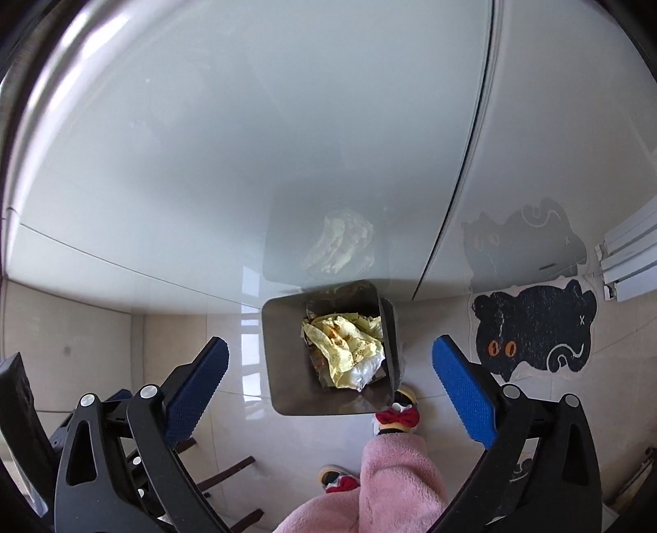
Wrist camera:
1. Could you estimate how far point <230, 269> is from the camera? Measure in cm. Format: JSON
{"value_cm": 29.3}
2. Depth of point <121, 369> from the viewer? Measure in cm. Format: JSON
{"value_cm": 77.5}
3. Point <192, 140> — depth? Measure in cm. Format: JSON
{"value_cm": 9.2}
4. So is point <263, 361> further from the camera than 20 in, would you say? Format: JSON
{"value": true}
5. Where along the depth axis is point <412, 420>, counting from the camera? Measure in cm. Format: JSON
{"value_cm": 54.5}
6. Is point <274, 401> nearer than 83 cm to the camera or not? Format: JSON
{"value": true}
